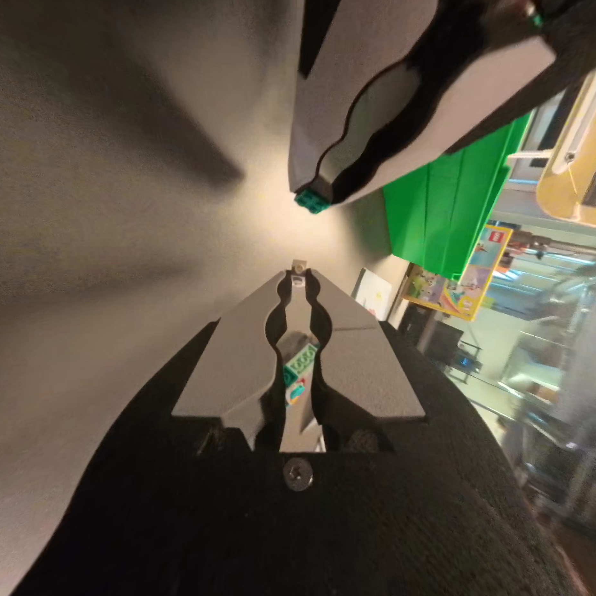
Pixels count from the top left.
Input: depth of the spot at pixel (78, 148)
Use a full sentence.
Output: Along the camera's viewing axis, the spot at pixel (78, 148) is 85 millimeters out.
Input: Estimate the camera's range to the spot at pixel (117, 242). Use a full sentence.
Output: The camera sees the spot at pixel (117, 242) at a depth of 104 millimeters.
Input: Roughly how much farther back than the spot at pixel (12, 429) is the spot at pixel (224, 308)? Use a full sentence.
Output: How much farther the spot at pixel (224, 308) is than the spot at pixel (12, 429) from the camera: 65 millimeters.
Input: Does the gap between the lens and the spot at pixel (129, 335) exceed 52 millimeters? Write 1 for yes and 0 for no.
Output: 1
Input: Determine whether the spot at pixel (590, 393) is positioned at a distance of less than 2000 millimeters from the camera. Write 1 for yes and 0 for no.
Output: 0
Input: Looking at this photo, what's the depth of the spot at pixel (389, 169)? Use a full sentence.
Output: The z-distance from the camera to the spot at pixel (389, 169) is 116 millimeters.
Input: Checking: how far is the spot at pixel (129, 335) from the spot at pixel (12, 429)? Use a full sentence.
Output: Measured point to point, the spot at pixel (129, 335) and the spot at pixel (12, 429) are 48 millimeters apart.
